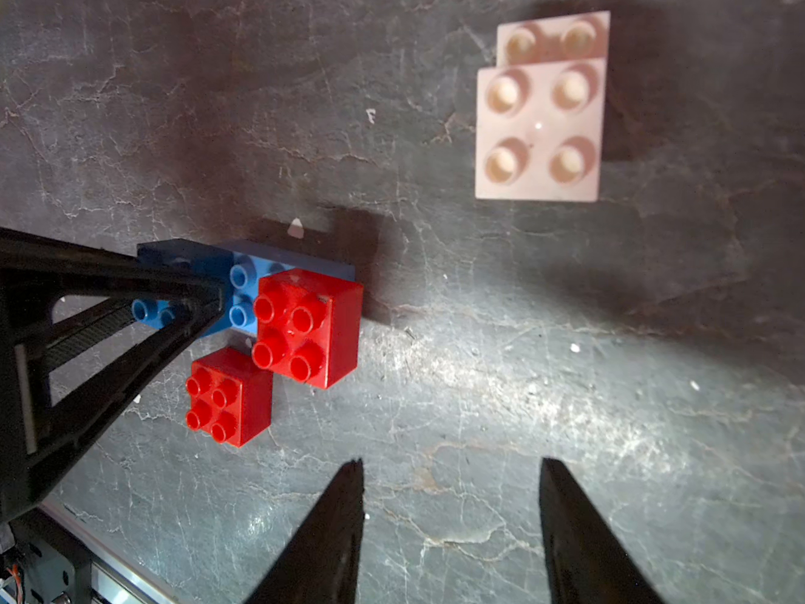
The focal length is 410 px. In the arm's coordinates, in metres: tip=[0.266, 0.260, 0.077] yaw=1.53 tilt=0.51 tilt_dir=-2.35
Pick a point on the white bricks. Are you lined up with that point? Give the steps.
White bricks: pixel (541, 126)
Going straight down, the gripper lands at: (515, 377)
Offset right in the picture ≈ 0.014 m
Offset up in the picture ≈ 0.080 m
Picture right, in the arm's axes = (cos(yaw), sin(yaw)) = (cos(1.53), sin(1.53)) = (0.041, 0.999)
Picture up, in the arm's axes = (-sin(yaw), cos(yaw)) = (-0.999, 0.041)
Move = offset right × picture right + offset up × picture up = 0.014 × (0.041, 0.999) + 0.080 × (-0.999, 0.041) = (-0.079, 0.017) m
New position = tip + move = (0.266, 0.260) + (-0.079, 0.017) = (0.187, 0.277) m
Length of the move = √((-0.079)² + 0.017²) = 0.081 m
Lined up (within 0.02 m)? 0.081 ≥ 0.02, so no
